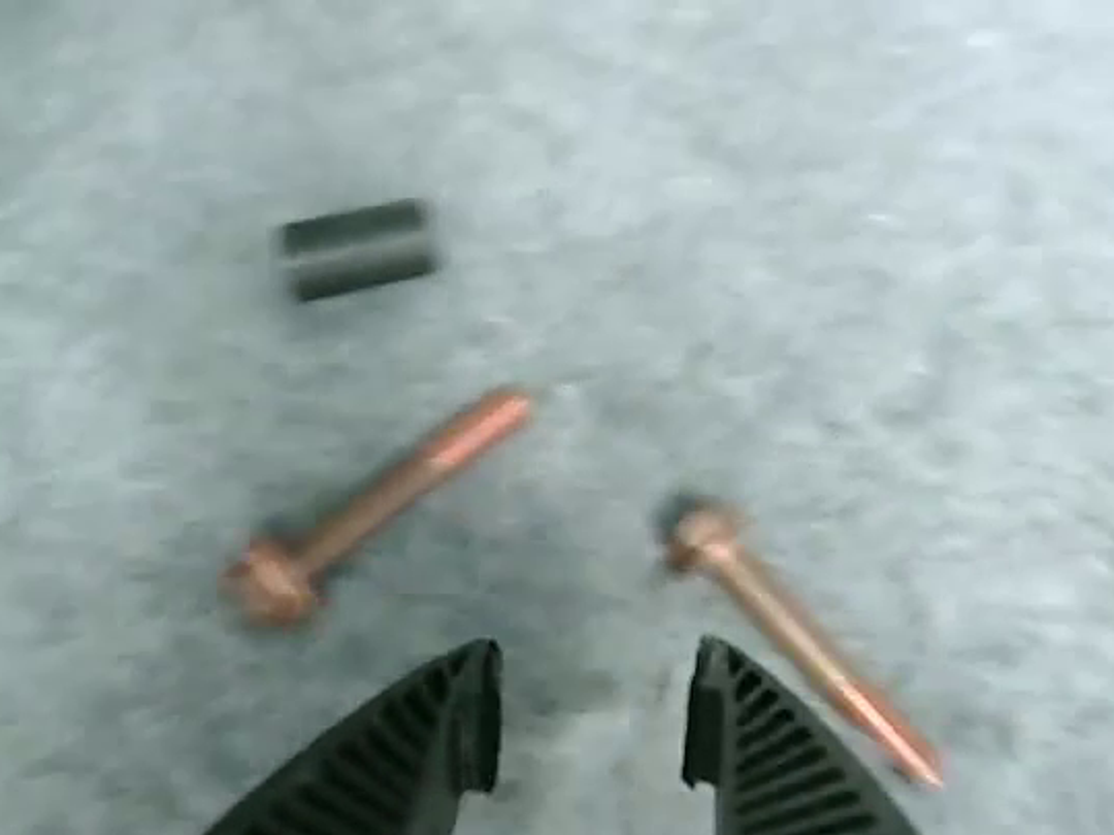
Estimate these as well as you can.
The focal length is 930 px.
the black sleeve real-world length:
3.4 cm
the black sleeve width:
1.7 cm
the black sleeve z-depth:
20.5 cm
